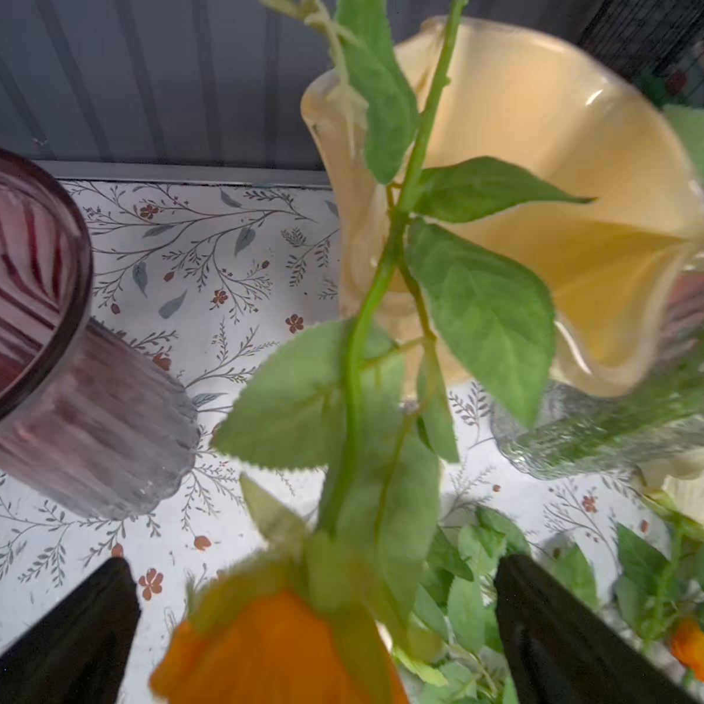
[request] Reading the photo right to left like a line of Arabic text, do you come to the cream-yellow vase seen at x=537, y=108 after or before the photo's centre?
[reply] before
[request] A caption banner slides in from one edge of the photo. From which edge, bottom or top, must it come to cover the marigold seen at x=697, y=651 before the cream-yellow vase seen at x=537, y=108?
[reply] bottom
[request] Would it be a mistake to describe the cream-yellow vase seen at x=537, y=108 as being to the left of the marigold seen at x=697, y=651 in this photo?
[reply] no
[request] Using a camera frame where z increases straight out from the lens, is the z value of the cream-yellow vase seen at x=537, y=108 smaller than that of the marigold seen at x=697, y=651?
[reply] yes
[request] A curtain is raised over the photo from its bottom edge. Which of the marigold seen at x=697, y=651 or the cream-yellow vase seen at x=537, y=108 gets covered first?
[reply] the marigold
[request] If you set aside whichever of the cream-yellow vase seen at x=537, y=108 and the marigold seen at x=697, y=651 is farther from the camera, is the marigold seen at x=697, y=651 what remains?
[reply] no
